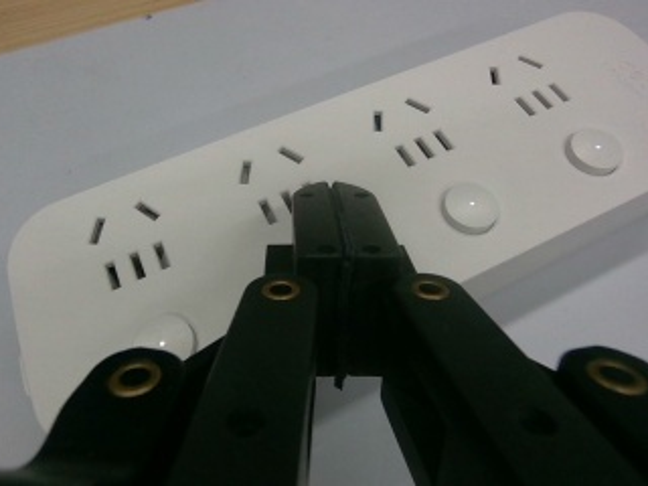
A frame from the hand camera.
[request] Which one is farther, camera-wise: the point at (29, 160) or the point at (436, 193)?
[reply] the point at (29, 160)
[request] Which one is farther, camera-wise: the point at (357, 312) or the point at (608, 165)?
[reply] the point at (608, 165)
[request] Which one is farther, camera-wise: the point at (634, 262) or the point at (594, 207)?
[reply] the point at (634, 262)
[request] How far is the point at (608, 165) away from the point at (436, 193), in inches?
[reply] ~2 inches
